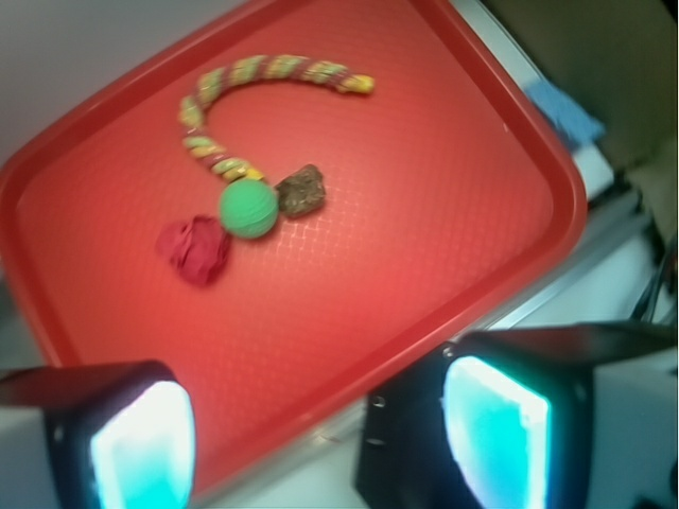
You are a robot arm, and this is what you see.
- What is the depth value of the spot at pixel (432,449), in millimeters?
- Around 224 mm
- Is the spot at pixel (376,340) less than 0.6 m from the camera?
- Yep
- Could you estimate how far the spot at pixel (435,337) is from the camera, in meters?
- Around 0.236 m
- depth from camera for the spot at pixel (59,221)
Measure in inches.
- Around 10.6 in
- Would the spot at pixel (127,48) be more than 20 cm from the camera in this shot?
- Yep
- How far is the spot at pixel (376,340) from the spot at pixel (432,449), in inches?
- Around 3.1 in
